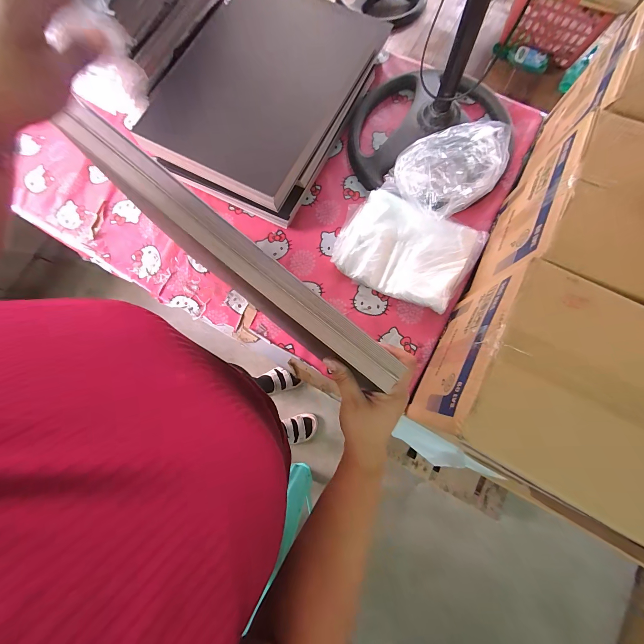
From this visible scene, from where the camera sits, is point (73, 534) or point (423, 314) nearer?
point (73, 534)

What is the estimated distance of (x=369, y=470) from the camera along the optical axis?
29.4cm

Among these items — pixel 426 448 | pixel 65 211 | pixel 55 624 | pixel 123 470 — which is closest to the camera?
pixel 55 624

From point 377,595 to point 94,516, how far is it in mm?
1682

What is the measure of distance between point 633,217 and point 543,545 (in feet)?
4.983

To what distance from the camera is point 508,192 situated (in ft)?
2.264

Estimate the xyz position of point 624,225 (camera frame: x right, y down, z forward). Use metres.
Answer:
(0.479, -0.153, 0.449)

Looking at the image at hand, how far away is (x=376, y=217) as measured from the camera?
67.5 centimetres

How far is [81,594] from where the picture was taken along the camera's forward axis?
12.8 centimetres

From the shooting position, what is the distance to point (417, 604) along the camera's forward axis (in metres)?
1.292

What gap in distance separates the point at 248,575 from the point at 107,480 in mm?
111

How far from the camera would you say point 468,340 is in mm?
466

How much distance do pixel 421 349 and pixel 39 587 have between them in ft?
2.037

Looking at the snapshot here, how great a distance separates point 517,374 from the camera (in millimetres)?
373

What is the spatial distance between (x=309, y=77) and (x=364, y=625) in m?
2.113

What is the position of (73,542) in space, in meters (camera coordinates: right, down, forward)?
(-0.120, 0.106, 0.137)

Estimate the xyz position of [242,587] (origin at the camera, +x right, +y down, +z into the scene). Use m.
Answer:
(-0.050, 0.167, 0.178)

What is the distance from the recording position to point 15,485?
0.135 metres

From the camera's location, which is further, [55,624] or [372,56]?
[372,56]

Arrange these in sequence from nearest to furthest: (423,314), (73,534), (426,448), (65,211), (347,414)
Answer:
1. (73,534)
2. (347,414)
3. (423,314)
4. (65,211)
5. (426,448)

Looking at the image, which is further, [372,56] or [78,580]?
[372,56]

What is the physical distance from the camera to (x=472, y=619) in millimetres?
1254

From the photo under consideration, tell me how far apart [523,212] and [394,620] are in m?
1.675
